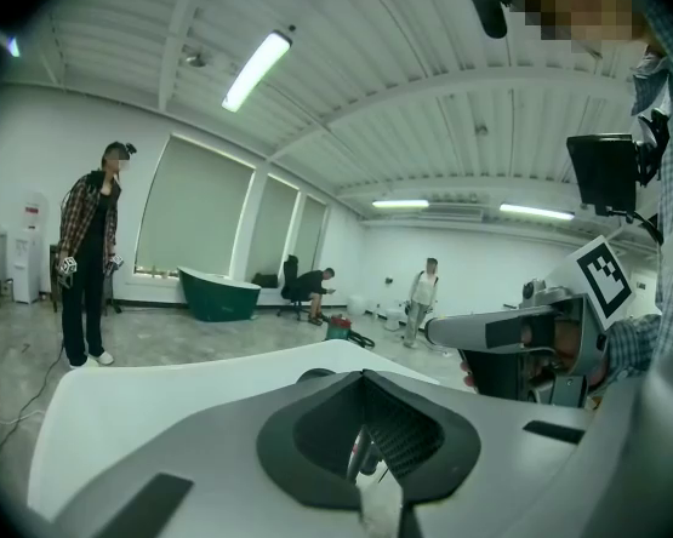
Compared with the spot at [216, 216], is the spot at [431, 223] farther from the camera?
A: Yes
B: No
Answer: A
Tell me the distance between the camera and the spot at [195, 192].
A: 8.1 ft
B: 4.7 ft
C: 14.1 ft
Answer: A
Let me know the depth of the spot at [359, 304].
A: 55.6 ft
B: 28.3 ft
C: 14.4 ft
Answer: C
am i right that the spot at [205, 212] is further from camera than the spot at [201, 276]
A: No
B: Yes
Answer: B
Give me the depth of the spot at [509, 188].
A: 3.6 ft
B: 6.1 ft
C: 10.3 ft
D: 17.6 ft
Answer: B
Say how far the spot at [195, 192] is from the spot at [509, 188].
A: 27.4 ft
B: 4.9 ft
C: 8.7 ft
D: 15.4 ft
Answer: D
